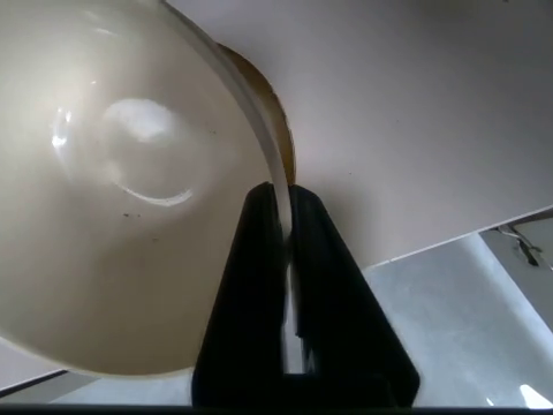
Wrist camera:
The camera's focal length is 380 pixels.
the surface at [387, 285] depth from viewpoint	55.8 centimetres
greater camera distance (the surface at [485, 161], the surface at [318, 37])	the surface at [318, 37]
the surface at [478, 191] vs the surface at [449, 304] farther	the surface at [449, 304]
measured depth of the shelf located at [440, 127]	16.9 centimetres
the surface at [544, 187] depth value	15.8 centimetres
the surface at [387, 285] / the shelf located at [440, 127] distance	42.6 centimetres
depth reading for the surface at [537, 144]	15.8 centimetres
